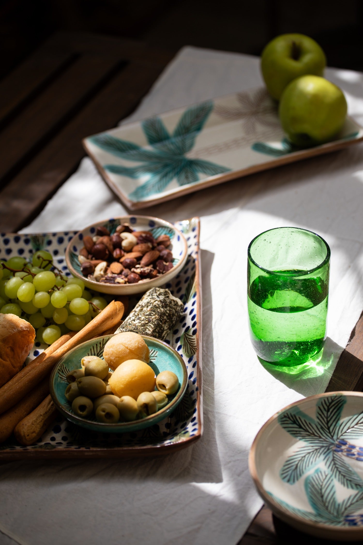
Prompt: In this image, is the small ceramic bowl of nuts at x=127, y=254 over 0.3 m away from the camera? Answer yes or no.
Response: yes

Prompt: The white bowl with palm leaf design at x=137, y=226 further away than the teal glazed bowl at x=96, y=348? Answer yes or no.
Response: yes

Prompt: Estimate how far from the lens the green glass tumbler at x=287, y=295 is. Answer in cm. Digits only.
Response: 66.1

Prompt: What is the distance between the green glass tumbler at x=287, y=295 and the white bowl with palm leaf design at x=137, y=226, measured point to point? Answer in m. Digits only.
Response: 0.233

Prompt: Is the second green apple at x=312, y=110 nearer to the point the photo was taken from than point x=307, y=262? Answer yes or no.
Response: no

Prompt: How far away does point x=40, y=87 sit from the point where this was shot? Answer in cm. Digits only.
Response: 114.4

